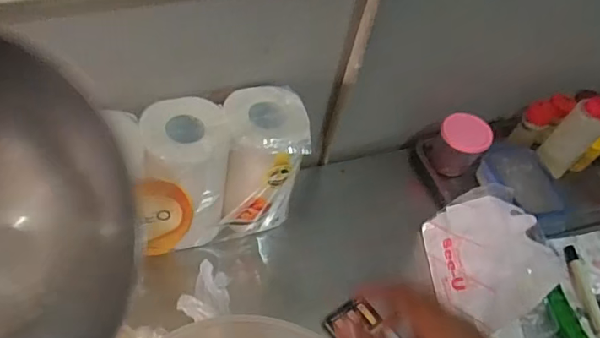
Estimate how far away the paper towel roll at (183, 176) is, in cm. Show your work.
Edge pixels: (186, 96), (181, 249)
Physical size ≈ 21.1 cm
Size in the image = √((186 − 181)² + (249 − 96)²) = 153 px
Focal length ≈ 490 px
Distance = focal length × physical size / size in the image = 490 × 21.1 / 153 = 67.6 cm
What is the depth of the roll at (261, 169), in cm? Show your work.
Edge pixels: (267, 85), (265, 230)
Physical size ≈ 20.9 cm
Size in the image = √((267 − 265)² + (230 − 85)²) = 145 px
Distance = focal length × physical size / size in the image = 490 × 20.9 / 145 = 70.6 cm
